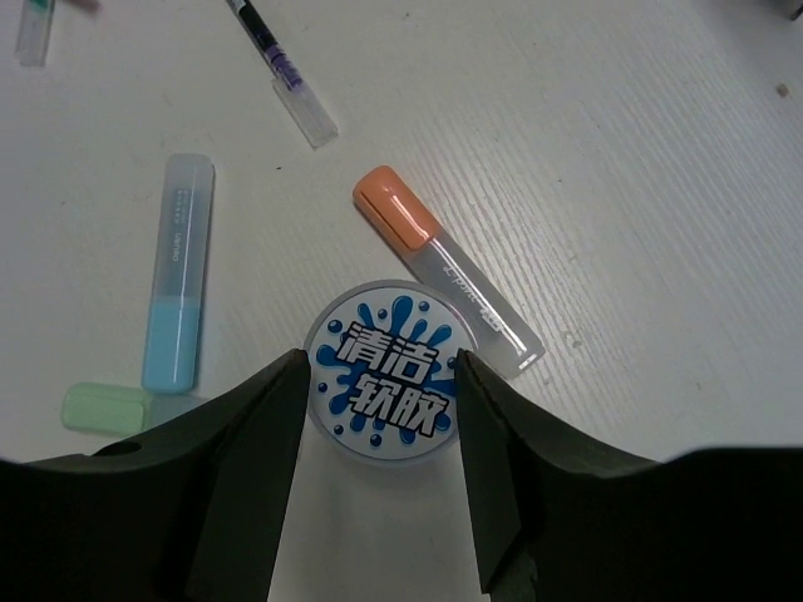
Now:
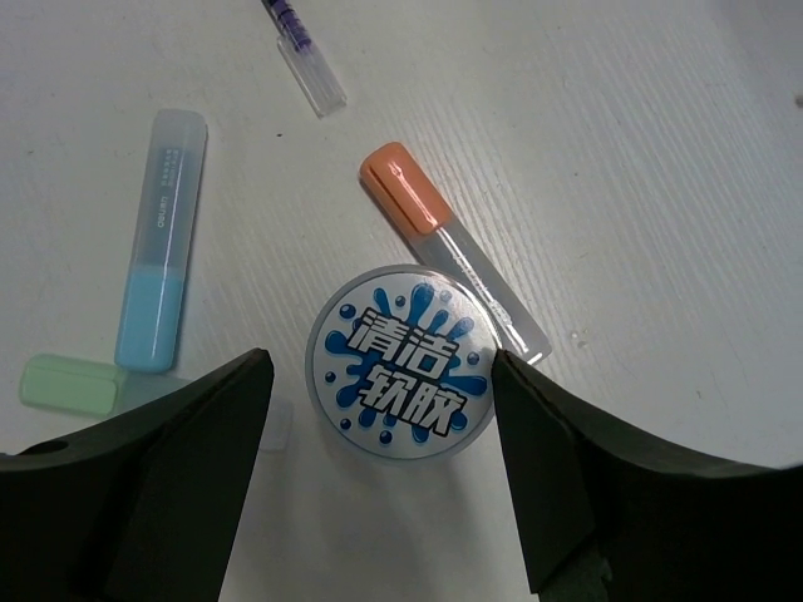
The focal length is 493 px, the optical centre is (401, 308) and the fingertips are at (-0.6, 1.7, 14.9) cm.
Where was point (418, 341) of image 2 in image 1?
[401, 349]
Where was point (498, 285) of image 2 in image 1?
[489, 292]
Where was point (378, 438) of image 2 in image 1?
[369, 441]
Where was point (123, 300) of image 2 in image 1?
[146, 329]
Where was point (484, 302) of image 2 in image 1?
[473, 310]
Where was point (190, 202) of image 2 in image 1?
[201, 236]
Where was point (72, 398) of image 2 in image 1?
[106, 420]
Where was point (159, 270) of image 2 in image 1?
[177, 300]
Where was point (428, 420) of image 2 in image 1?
[414, 423]
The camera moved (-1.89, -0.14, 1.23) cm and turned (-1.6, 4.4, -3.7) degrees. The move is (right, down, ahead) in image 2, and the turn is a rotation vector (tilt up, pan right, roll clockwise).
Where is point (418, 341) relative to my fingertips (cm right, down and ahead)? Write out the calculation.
Match in image 1: (401, 349)
Lens distortion: small
With the camera's turn undone = (401, 349) rotated by (1.6, -4.4, 3.7) degrees = (361, 334)
Parallax in x = 361 - 418 = -57 px
Pixels from centre = 361 - 401 = -40 px
Depth = (focal length * move right - pixels from centre * move ahead) / parallax = (493 * (-1.89) - (-40) * 1.23) / (-57) = (-931.77 - (-49.2)) / (-57) = -882.57 / (-57) = 15.5 cm
Right of the camera = (x - centre x) * depth / focal length = (418 - 401) * 15.5 / 493 = 0.5 cm
Down from the camera = (y - centre y) * depth / focal length = (341 - 308) * 15.5 / 493 = 1.0 cm
Offset = (right, down, depth) - fingertips = (0.5, 1.0, 15.5) - (-0.6, 1.7, 14.9) = (1.1, -0.7, 0.6) cm
If I closed now, would that point be between the fingertips? maybe
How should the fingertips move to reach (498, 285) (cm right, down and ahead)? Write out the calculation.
Match in image 1: (489, 292)
Lens distortion: small
With the camera's turn undone = (489, 292) rotated by (1.6, -4.4, 3.7) degrees = (452, 283)
Parallax in x = 452 - 498 = -46 px
Pixels from centre = 452 - 401 = 51 px
Depth = (focal length * move right - pixels from centre * move ahead) / parallax = (493 * (-1.89) - 51 * 1.23) / (-46) = (-931.77 - 62.73) / (-46) = -994.5 / (-46) = 21.6 cm
Right of the camera = (x - centre x) * depth / focal length = (498 - 401) * 21.6 / 493 = 4.2 cm
Down from the camera = (y - centre y) * depth / focal length = (285 - 308) * 21.6 / 493 = -1.0 cm
Offset = (right, down, depth) - fingertips = (4.2, -1.0, 21.6) - (-0.6, 1.7, 14.9) = (4.8, -2.7, 6.7) cm
If I closed now, would that point be between the fingertips? no
